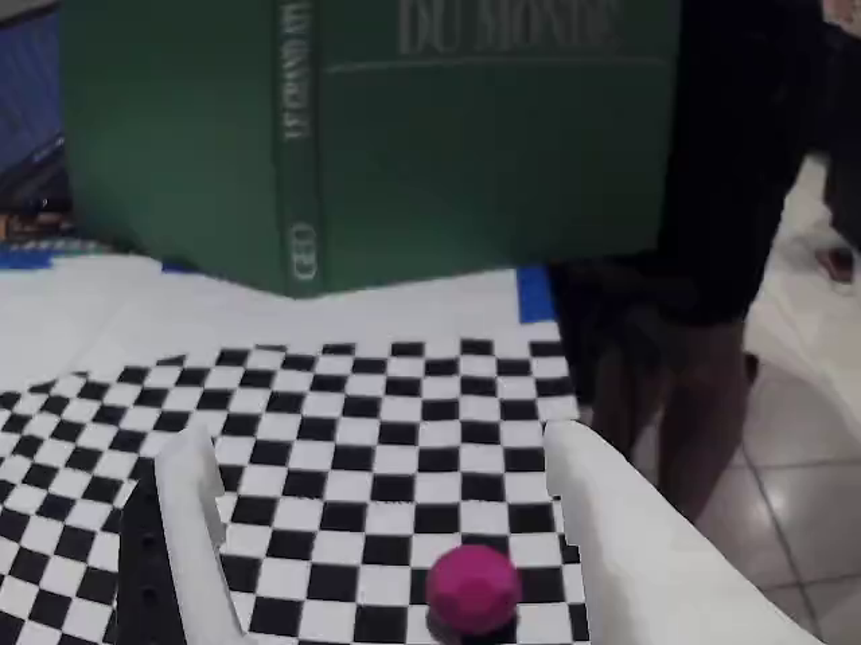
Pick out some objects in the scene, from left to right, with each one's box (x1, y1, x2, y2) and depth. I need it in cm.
1. checkerboard sheet: [0, 335, 588, 645]; 32.8 cm
2. green book: [61, 0, 679, 297]; 42.3 cm
3. magenta faceted ball: [426, 546, 522, 636]; 23.1 cm

